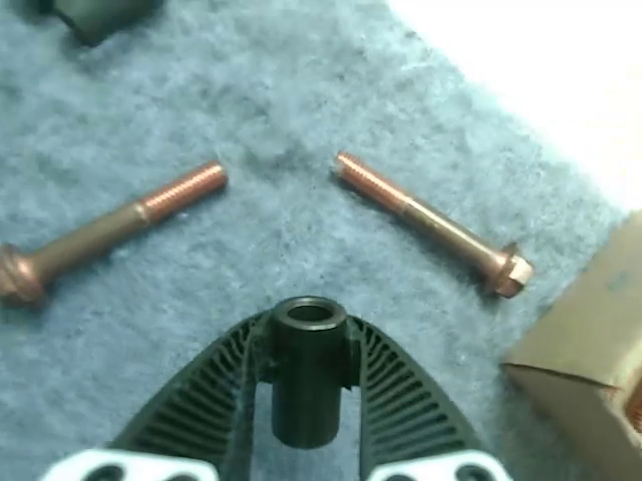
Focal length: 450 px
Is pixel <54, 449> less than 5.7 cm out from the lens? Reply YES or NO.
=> NO
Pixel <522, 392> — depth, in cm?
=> Depth: 15.3 cm.
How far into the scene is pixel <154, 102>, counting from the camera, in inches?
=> The depth is 6.0 in.
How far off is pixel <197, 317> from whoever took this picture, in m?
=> 0.144 m.
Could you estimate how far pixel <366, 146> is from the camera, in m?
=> It's roughly 0.162 m from the lens.
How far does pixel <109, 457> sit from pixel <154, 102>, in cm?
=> About 11.9 cm.
